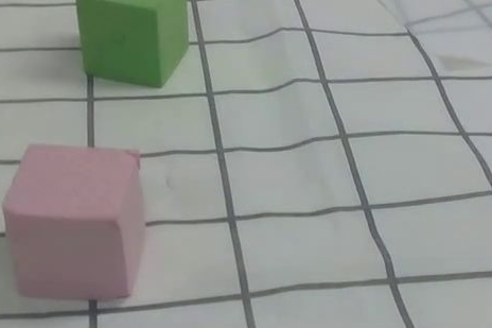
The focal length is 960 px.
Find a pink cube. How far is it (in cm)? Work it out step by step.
Position in the image: (72, 201)
Edge pixels: (71, 298), (76, 147)
Size in the image = sqrt((76 - 71)**2 + (298 - 147)**2) = 151 px
Real size ~ 4.7 cm
Depth = focal length * real size / size in the image = 960 * 4.7 / 151 = 29.9 cm
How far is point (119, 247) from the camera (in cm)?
28.8
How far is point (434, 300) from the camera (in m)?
0.304
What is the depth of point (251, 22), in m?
0.433
